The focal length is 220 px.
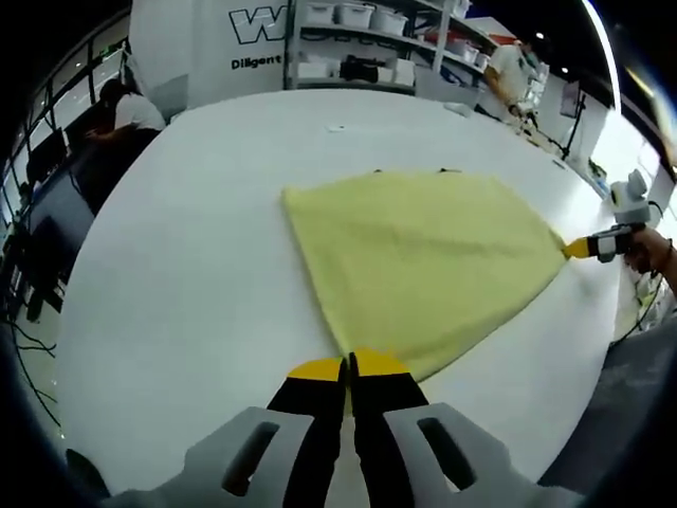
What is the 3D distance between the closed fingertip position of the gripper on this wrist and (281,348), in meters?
0.040

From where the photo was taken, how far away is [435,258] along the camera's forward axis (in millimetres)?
180

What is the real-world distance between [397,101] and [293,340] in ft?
3.026

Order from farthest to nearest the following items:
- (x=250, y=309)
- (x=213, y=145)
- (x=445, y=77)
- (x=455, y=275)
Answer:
1. (x=445, y=77)
2. (x=213, y=145)
3. (x=455, y=275)
4. (x=250, y=309)

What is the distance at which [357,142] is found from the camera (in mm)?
353

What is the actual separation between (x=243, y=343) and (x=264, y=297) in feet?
0.124

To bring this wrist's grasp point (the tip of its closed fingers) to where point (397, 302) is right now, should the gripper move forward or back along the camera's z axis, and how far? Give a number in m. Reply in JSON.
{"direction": "forward", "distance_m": 0.026}

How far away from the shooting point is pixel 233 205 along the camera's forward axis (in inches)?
8.66

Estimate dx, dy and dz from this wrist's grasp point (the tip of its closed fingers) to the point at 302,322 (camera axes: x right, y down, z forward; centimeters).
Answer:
(-2.6, -0.4, 2.2)

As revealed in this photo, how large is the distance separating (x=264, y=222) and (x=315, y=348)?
0.129 m

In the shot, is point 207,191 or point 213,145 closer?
point 207,191

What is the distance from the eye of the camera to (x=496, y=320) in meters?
0.146

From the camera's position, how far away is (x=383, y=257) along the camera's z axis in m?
0.176

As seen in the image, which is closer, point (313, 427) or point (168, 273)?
point (313, 427)

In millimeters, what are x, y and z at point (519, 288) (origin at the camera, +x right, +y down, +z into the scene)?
(170, 33, 166)

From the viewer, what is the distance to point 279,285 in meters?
0.163

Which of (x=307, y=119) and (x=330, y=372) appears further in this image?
(x=307, y=119)

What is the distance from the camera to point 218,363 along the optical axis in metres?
0.119

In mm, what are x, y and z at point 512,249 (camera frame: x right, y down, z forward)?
(189, -6, 199)

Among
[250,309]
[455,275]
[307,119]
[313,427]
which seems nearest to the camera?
[313,427]

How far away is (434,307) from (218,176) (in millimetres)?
298

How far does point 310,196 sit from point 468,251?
0.165m

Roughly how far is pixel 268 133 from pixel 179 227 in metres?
0.263

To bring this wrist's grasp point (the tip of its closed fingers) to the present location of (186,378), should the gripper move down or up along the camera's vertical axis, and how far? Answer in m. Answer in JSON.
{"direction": "down", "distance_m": 0.033}

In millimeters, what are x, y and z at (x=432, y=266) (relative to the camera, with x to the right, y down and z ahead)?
(72, 10, 174)

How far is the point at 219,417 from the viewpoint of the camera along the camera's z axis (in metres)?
0.095

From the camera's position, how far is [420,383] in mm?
121
